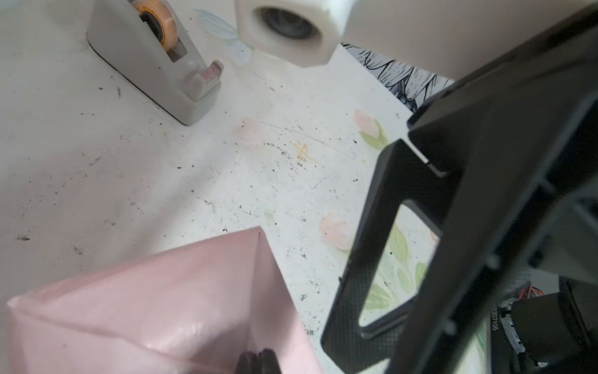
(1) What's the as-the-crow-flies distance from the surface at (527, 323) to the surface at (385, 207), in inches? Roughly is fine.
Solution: 14 inches
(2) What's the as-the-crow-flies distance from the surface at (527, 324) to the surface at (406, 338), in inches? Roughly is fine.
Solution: 15 inches
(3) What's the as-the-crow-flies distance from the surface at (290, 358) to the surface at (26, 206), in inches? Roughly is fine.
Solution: 8 inches
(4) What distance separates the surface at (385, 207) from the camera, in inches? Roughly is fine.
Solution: 5 inches
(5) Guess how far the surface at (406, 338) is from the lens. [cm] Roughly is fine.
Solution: 8 centimetres
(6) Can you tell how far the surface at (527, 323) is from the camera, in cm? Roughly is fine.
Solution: 39 centimetres
